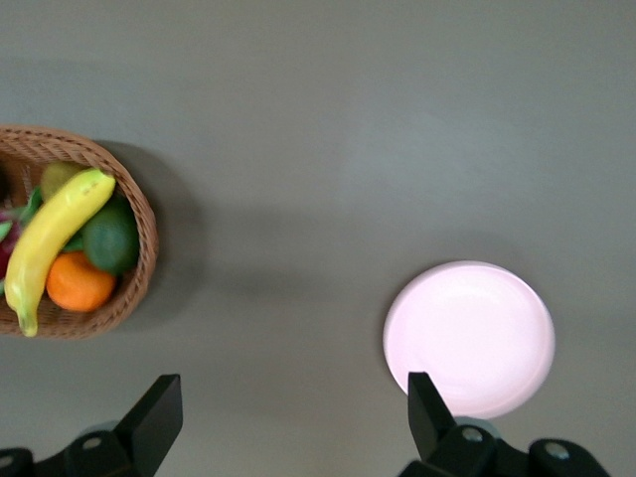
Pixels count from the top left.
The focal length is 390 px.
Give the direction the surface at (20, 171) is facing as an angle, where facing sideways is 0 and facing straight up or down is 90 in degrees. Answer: 77
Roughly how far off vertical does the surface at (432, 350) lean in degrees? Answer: 88
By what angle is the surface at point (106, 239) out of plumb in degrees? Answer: 76
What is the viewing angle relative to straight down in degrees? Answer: 9
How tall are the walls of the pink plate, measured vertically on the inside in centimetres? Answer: 1.3
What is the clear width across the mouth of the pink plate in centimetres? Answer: 18.5
